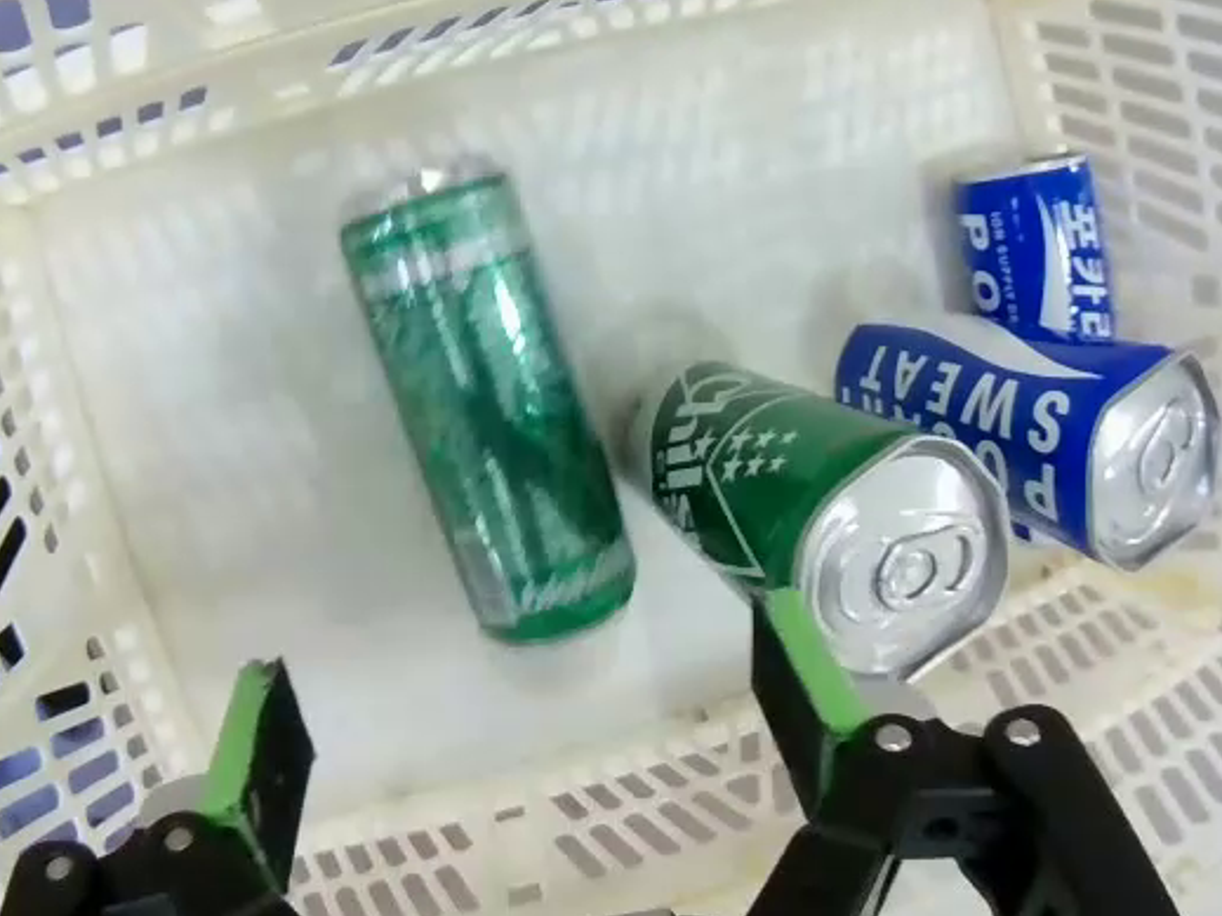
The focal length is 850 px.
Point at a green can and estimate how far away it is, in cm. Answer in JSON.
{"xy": [825, 500], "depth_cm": 16.2}
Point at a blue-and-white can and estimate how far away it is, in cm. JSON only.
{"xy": [1030, 217], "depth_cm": 22.9}
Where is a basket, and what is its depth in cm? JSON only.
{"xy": [67, 434], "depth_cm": 24.8}
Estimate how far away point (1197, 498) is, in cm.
16.1
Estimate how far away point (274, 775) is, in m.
0.119
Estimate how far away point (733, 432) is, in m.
0.207
